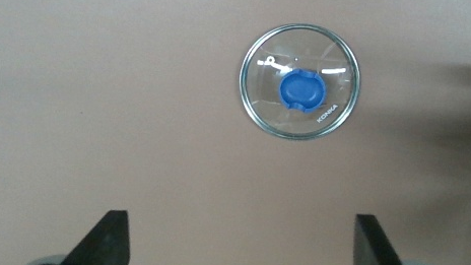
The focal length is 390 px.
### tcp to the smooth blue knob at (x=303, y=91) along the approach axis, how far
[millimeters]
about 359 millimeters

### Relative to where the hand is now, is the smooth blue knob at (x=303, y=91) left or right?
right

